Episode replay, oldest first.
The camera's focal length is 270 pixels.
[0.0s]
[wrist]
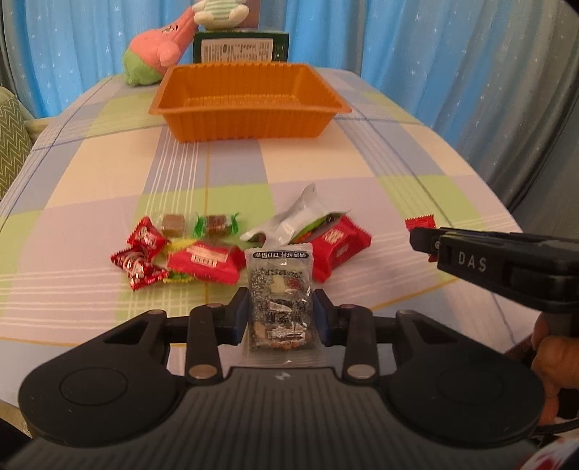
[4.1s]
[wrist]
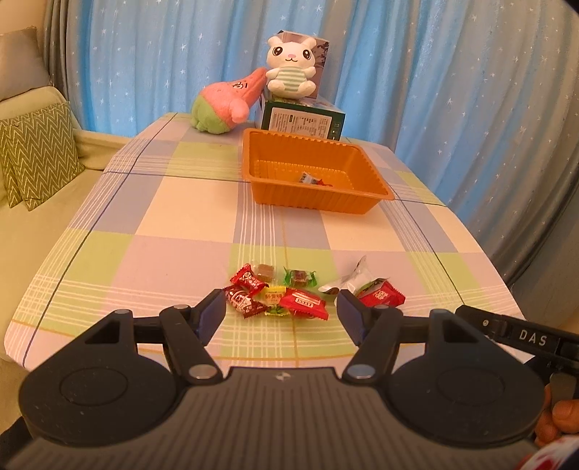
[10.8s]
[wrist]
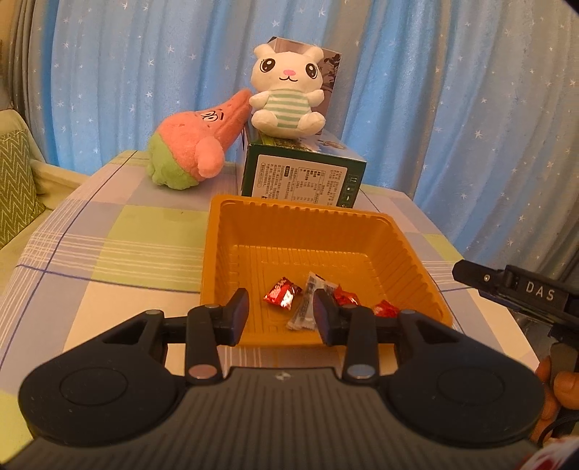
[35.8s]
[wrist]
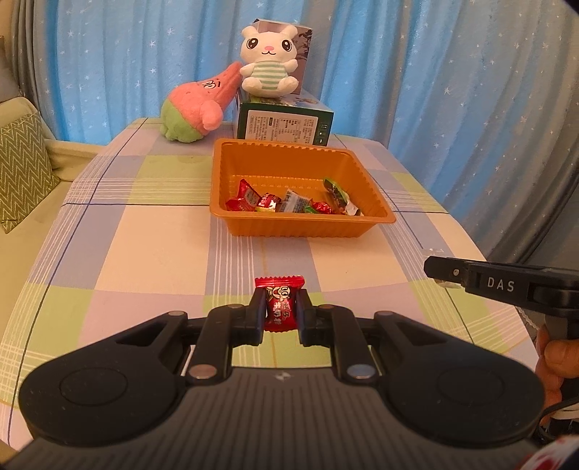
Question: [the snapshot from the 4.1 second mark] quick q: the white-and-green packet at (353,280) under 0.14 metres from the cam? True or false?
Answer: false

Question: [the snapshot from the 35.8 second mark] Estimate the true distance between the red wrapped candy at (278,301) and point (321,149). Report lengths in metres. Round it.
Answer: 0.43

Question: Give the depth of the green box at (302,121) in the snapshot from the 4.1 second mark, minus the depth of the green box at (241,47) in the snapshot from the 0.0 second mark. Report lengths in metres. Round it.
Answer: 0.16

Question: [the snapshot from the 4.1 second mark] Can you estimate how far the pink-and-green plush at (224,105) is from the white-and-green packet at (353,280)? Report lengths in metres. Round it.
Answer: 0.54

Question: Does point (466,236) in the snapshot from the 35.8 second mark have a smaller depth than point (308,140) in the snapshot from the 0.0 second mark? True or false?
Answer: false

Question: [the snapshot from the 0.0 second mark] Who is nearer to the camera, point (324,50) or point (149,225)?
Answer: point (149,225)

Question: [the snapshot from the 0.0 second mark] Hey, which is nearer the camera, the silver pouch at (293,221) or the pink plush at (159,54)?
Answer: silver pouch

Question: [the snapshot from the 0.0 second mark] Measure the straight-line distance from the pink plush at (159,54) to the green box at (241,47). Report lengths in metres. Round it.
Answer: 0.19

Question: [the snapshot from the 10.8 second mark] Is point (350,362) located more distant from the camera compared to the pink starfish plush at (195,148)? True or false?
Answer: false

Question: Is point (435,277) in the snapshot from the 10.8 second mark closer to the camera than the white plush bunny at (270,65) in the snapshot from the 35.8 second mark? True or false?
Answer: true

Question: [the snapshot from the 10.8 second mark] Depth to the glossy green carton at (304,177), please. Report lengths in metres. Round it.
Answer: 0.44

